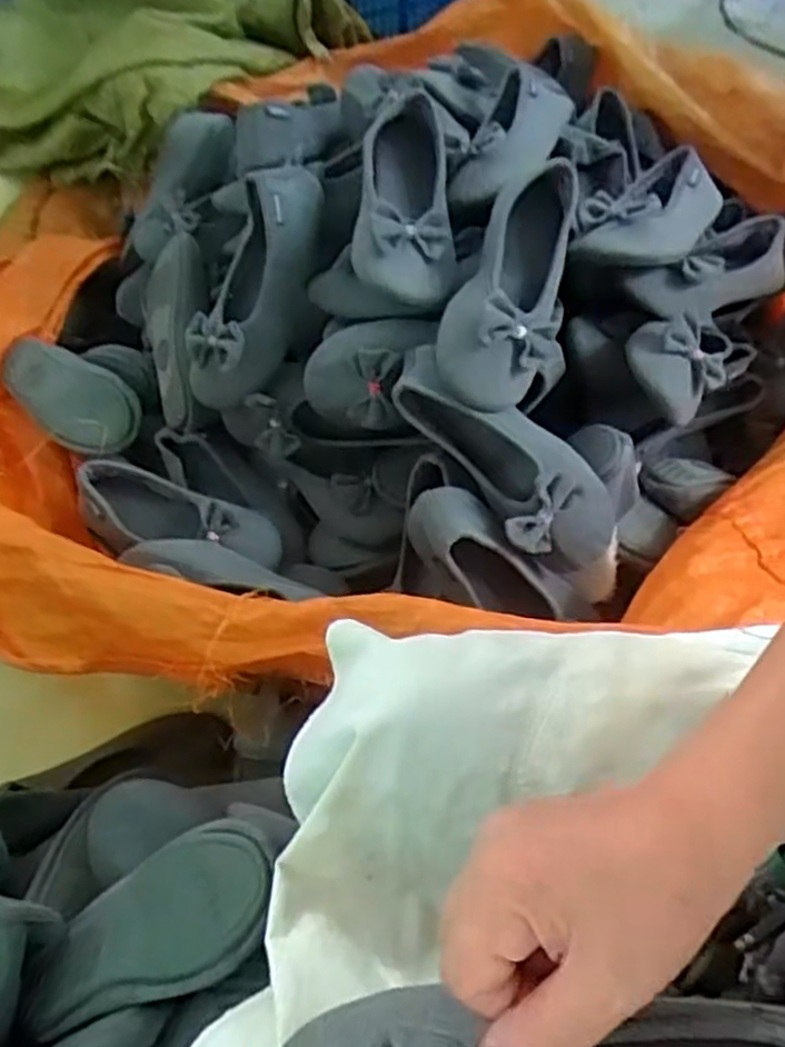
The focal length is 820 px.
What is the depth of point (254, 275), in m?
0.782
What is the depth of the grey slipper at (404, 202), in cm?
78.4
